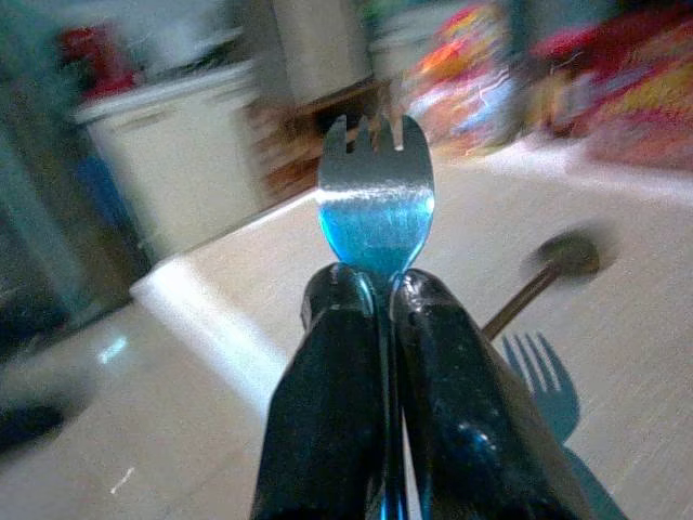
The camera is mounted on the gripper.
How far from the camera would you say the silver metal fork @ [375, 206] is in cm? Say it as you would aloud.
eleven centimetres

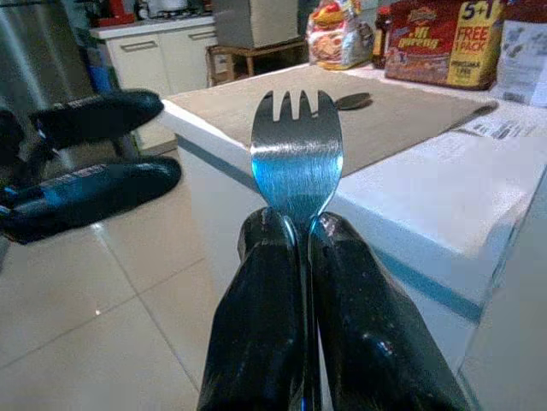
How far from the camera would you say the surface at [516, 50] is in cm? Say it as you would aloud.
forty-four centimetres

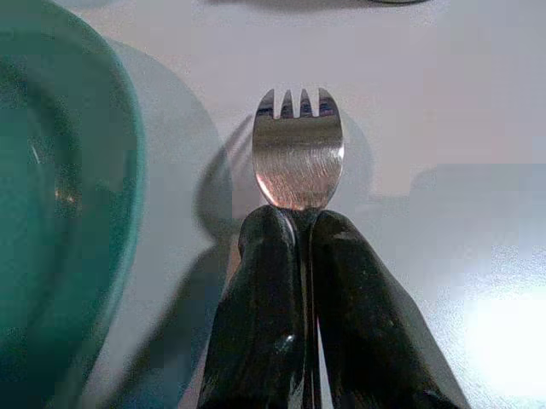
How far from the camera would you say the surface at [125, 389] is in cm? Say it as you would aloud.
nine centimetres

